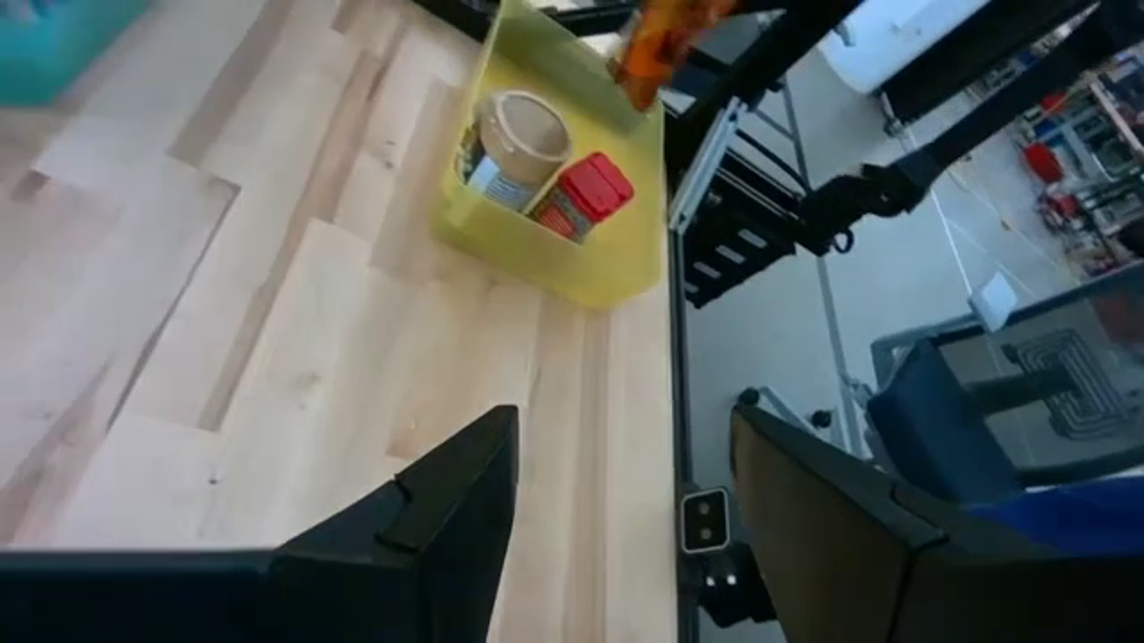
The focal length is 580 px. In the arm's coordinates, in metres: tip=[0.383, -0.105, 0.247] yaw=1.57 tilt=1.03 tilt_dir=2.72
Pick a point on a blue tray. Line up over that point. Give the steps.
Blue tray: at (49, 47)
Where the gripper would land: (310, 583)
Error right in the picture ≈ -0.191 m
Error up in the picture ≈ 0.234 m
Picture right, in the arm's axes = (cos(yaw), sin(yaw)) = (cos(1.57), sin(1.57)) = (0.001, 1.000)
Picture up, in the arm's axes = (-sin(yaw), cos(yaw)) = (-1.000, 0.001)
Move = error right * picture right + error up * picture up = -0.191 * (0.001, 1.000) + 0.234 * (-1.000, 0.001) = (-0.234, -0.191) m
Target = tip + move = (0.383, -0.105) + (-0.234, -0.191) = (0.149, -0.296) m
Distance to move = sqrt((-0.234)^2 + (-0.191)^2) = 0.302 m
Lined up to begin with (within 0.02 m)? 0.302 >= 0.02, so no
